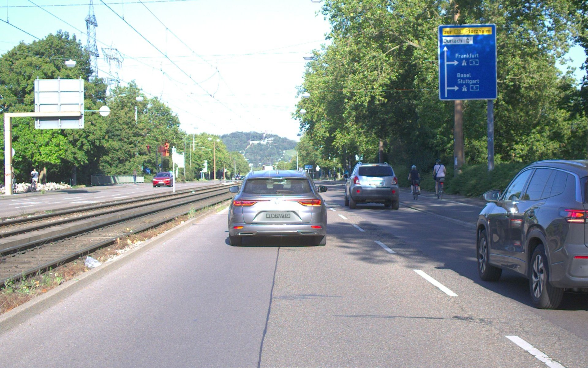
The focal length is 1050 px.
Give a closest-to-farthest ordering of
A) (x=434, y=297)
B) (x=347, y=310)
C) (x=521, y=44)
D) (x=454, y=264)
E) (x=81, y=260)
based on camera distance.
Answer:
(x=347, y=310) → (x=434, y=297) → (x=454, y=264) → (x=81, y=260) → (x=521, y=44)

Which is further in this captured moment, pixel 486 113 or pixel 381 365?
pixel 486 113

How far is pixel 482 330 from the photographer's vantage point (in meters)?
9.92

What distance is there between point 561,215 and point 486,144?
54.2 meters

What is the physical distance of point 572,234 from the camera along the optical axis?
10.5 m

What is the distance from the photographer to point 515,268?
12.8 m

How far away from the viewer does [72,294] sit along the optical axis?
11.9 meters

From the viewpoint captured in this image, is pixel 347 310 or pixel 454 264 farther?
pixel 454 264

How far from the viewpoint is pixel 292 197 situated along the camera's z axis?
18.4 m

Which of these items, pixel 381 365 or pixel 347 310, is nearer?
pixel 381 365

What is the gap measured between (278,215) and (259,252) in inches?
31.3

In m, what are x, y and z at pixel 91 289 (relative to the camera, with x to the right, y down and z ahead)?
(-2.42, 1.31, 12.66)

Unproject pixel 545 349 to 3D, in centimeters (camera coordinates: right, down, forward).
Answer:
(215, 143, 890)

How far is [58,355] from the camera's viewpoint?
851cm

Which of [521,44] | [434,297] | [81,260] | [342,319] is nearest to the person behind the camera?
[342,319]

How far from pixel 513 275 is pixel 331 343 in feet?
15.8

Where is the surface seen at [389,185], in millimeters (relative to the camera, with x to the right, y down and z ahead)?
(3489, 195, 37594)

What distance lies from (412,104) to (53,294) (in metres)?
58.2

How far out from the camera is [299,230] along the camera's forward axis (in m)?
18.3

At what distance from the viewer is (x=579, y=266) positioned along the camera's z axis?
1037 centimetres

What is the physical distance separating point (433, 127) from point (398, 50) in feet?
29.6

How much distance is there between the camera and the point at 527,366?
8.20 m

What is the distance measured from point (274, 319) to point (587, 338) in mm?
2982
